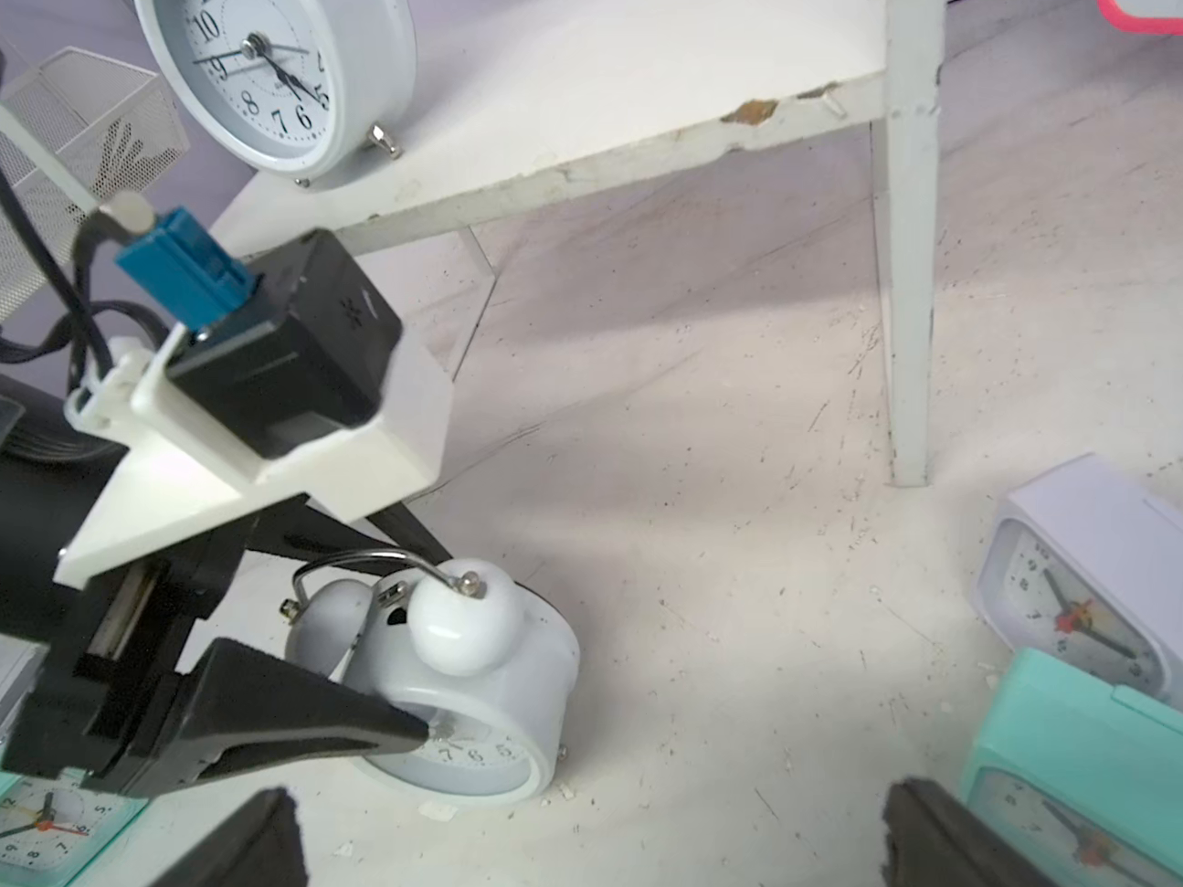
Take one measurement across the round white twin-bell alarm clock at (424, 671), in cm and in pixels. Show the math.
True size ≈ 9.4 cm
Opposite edges: (287, 639), (566, 705)
Apparent size = sqrt((566 - 287)^2 + (705 - 639)^2) = 287 px
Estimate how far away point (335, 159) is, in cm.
23.0
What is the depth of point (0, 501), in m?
0.145
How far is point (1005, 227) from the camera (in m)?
0.324
